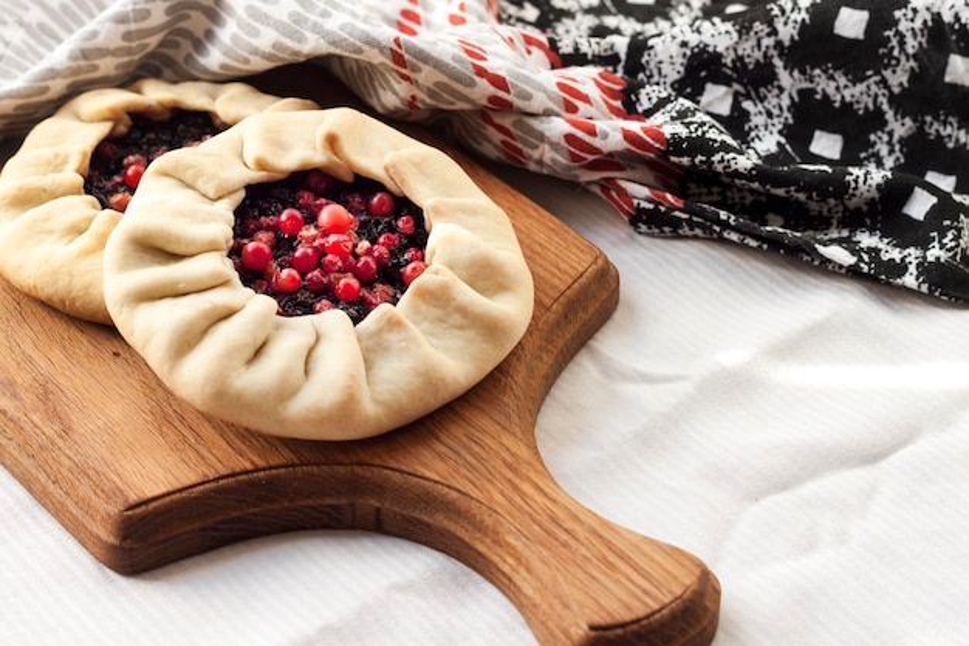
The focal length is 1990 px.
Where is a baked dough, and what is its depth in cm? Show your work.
Location: (321, 347)
Edge pixels: (107, 264), (531, 307)
Size in the image = √((531 − 107)² + (307 − 264)²) = 426 px
Actual size ≈ 14.0 cm
Distance = focal length × actual size ÷ size in the image = 1990 × 14.0 ÷ 426 = 65.4 cm
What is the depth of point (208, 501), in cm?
63.5
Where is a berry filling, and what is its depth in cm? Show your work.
Location: (327, 243)
Edge pixels: (234, 237), (423, 251)
Size in the image = √((423 − 234)² + (251 − 237)²) = 190 px
Actual size ≈ 6.5 cm
Distance = focal length × actual size ÷ size in the image = 1990 × 6.5 ÷ 190 = 68.1 cm
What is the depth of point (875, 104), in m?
0.780
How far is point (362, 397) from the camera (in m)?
0.633
